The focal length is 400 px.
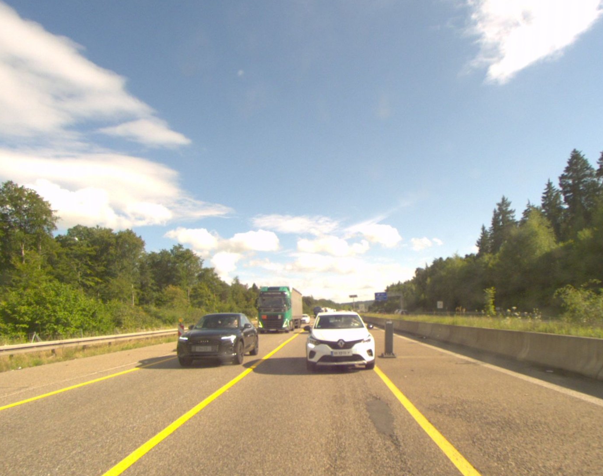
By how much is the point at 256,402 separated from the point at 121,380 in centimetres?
515

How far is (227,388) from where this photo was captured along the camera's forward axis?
8.69 meters

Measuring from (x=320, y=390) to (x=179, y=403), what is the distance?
2828mm

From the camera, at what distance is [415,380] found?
8697mm

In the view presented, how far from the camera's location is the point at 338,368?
1115cm

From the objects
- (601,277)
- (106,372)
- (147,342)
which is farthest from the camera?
(601,277)

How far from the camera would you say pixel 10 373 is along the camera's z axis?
12.2 m

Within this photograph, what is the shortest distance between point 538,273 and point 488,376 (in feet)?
166

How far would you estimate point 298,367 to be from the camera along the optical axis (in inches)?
454

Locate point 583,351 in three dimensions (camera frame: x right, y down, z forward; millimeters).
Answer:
(6197, 2451, 8101)

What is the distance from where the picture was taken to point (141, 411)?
267 inches

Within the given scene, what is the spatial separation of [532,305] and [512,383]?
50862 millimetres

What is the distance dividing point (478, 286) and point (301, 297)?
1568 inches

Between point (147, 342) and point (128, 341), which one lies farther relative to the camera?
point (147, 342)

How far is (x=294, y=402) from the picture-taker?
706 centimetres

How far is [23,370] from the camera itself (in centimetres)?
1259

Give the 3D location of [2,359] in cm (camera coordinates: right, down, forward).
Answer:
(-931, 387, 1256)

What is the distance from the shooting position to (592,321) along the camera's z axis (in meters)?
10.2

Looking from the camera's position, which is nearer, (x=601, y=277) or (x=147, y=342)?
(x=147, y=342)

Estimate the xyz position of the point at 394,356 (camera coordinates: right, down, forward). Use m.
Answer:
(3.18, 4.03, 12.98)

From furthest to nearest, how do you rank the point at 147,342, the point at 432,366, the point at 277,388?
1. the point at 147,342
2. the point at 432,366
3. the point at 277,388

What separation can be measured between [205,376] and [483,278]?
6548 cm

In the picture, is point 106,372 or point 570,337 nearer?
point 570,337
